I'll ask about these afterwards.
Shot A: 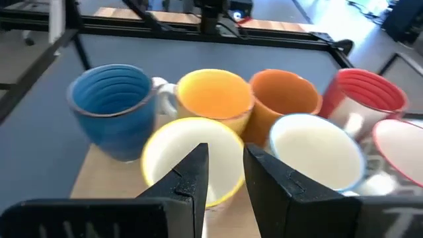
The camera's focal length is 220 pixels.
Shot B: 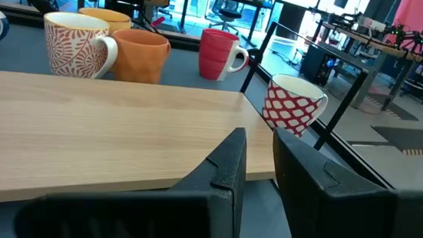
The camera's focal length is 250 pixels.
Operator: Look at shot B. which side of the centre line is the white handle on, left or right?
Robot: Left.
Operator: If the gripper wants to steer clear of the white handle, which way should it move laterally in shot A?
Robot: Left.
